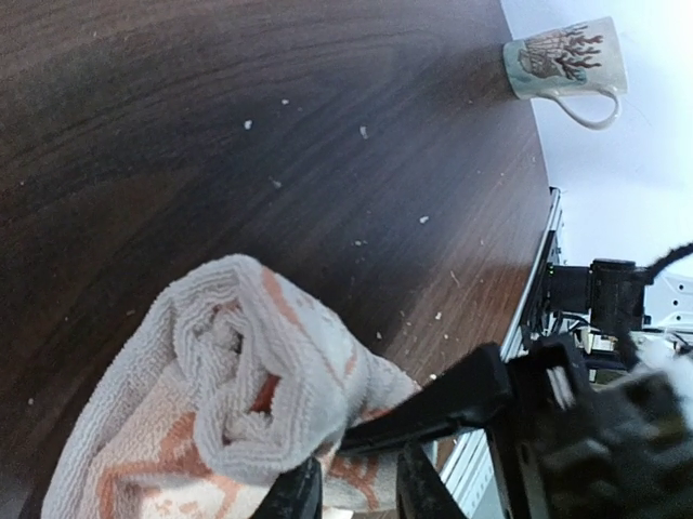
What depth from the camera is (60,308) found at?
0.079 meters

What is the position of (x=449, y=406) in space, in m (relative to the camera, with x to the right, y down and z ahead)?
(0.031, 0.045, 0.113)

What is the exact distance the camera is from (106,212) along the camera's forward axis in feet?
0.291

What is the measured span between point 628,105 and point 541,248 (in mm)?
265

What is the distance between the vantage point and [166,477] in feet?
0.288

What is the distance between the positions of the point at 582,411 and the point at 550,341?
0.027 metres

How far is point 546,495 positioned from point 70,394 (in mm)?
144

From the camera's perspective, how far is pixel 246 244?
5.00 inches

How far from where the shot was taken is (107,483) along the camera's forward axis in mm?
78

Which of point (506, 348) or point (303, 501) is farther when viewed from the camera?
point (506, 348)

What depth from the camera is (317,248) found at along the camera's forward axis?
0.503 ft

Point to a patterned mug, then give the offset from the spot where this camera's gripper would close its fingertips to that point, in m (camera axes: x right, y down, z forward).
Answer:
(563, 60), offset (0.225, -0.282, 0.214)

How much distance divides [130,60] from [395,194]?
144 mm

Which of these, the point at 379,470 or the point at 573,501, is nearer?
the point at 573,501

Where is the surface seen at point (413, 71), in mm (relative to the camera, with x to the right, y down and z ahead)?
(36, -126, 206)

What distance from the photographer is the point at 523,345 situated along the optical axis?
1.320 feet

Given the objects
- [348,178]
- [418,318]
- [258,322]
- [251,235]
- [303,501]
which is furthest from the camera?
[418,318]

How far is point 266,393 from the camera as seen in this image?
0.087m
